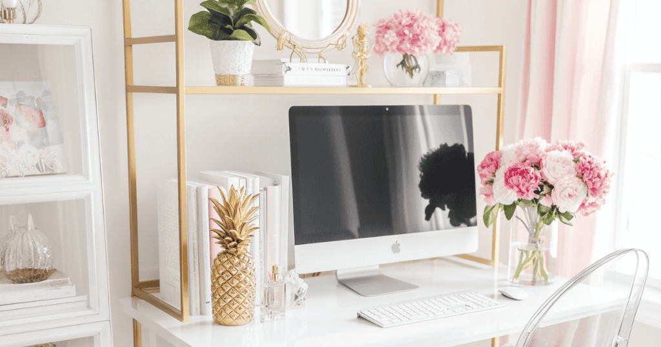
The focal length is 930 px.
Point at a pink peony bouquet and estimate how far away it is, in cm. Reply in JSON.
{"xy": [541, 194], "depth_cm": 228.9}
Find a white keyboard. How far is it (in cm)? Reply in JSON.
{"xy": [429, 309], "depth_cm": 215.9}
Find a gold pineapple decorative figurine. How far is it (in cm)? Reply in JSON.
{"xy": [234, 259], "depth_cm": 204.5}
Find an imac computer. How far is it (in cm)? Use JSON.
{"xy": [381, 189], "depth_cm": 237.3}
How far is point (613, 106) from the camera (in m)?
2.47
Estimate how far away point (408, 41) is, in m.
2.36
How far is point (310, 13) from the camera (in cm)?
241.2
